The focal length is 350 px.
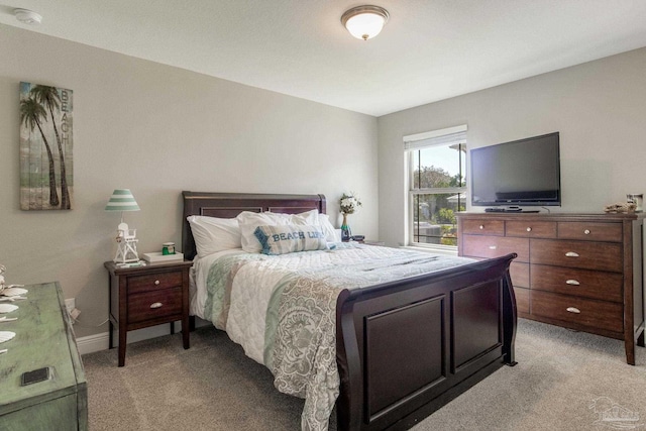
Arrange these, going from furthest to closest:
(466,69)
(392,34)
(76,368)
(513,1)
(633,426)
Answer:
(466,69), (392,34), (513,1), (633,426), (76,368)

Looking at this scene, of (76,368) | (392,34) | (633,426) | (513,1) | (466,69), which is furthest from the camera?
(466,69)

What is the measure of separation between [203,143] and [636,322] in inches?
156

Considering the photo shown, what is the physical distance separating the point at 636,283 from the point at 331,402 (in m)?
2.67

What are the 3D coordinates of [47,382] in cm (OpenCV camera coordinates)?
(-70, 42, 88)

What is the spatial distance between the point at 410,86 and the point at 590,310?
264 centimetres

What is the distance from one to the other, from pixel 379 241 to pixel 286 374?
3.36 metres

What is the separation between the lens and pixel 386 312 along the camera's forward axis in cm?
170

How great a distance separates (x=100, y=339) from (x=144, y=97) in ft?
6.87

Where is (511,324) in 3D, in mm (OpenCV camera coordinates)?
(1326, 768, 2447)

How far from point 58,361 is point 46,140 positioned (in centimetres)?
230

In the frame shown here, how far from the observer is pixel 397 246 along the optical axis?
487 centimetres

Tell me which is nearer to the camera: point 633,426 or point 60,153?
point 633,426

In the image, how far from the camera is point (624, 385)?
221 centimetres

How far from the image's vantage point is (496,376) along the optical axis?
2.33 m

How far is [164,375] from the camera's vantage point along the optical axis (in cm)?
240

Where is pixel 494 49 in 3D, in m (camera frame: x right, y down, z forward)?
(1.43, -1.38, 2.89)

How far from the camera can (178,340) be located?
3.05 meters

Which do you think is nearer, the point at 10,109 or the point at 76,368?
the point at 76,368

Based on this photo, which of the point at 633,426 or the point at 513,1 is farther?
the point at 513,1

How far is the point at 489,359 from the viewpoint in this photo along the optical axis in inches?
91.5

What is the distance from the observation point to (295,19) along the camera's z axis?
2.41 metres

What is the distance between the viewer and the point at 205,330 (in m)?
3.27
